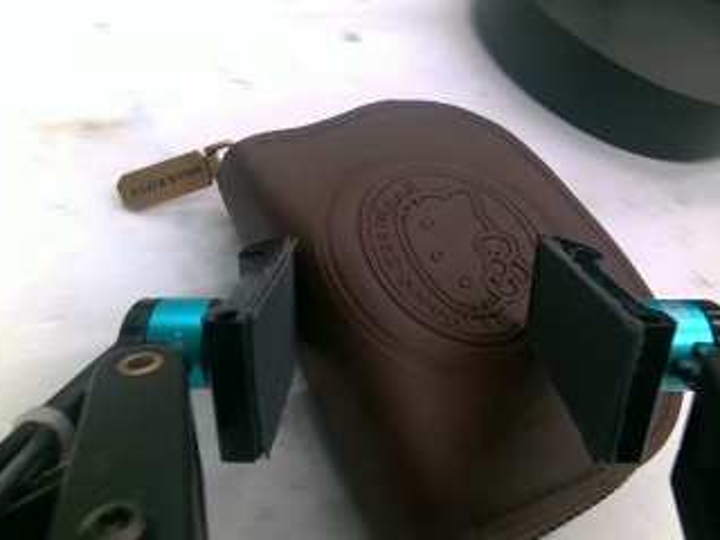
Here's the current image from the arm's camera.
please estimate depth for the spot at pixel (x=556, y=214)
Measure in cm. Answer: 12.6 cm
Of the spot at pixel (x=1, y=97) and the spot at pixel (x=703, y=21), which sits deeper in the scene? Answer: the spot at pixel (x=703, y=21)
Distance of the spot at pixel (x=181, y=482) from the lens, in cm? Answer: 4.9 cm
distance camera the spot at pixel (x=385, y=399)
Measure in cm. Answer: 8.5 cm
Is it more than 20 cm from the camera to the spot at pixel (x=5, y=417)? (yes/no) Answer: no
